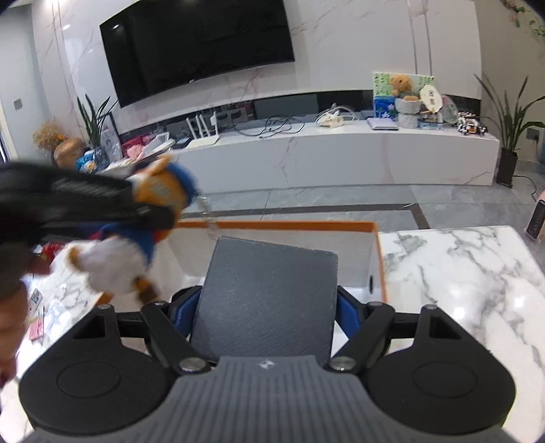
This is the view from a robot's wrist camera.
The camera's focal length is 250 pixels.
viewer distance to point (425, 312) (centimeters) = 8
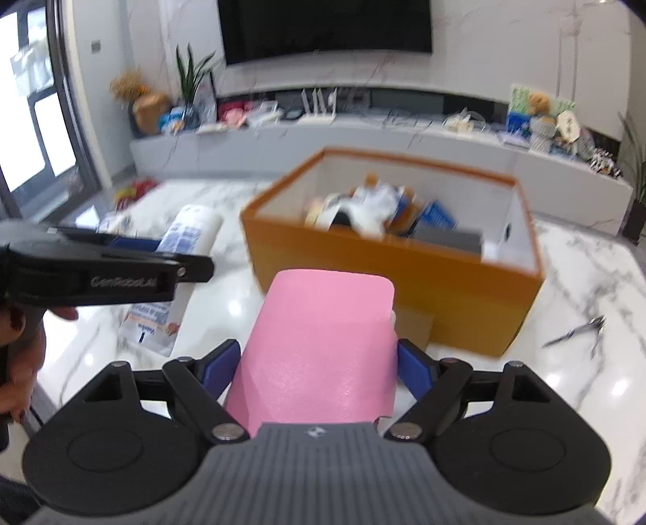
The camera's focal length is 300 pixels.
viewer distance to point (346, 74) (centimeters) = 139
